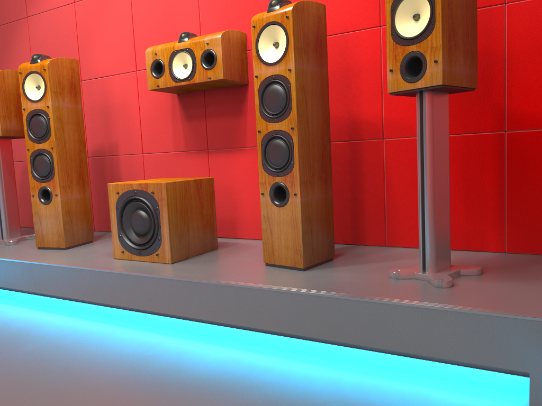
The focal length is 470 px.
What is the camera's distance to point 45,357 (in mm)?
1738

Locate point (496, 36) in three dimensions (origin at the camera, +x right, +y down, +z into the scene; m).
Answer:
(0.90, -0.67, 1.88)

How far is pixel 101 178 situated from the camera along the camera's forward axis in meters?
3.10

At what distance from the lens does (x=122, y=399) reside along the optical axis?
140 cm

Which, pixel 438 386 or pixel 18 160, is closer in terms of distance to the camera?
pixel 438 386

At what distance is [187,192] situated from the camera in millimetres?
2142

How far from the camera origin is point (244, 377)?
1501 mm

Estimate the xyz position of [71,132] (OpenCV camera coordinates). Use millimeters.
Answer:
(-1097, -388, 2577)

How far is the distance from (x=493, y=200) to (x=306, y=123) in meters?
0.85

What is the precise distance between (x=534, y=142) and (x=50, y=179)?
91.1 inches

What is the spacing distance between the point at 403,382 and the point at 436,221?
537mm

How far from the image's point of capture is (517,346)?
4.06 ft

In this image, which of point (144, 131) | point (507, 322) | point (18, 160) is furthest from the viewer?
point (18, 160)

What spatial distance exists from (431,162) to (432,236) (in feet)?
0.82

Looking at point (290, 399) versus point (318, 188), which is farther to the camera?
point (318, 188)

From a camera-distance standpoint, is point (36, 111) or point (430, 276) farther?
point (36, 111)

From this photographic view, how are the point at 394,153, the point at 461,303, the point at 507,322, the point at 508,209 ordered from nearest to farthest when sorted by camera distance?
the point at 507,322, the point at 461,303, the point at 508,209, the point at 394,153

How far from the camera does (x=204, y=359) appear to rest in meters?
1.65

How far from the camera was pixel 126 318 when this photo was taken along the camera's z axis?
212 cm

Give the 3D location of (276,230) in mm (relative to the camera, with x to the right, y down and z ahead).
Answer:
(22, 109, 1872)

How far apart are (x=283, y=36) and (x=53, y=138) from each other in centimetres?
142

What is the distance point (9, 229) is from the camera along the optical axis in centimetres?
287

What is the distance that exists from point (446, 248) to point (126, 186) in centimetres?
138
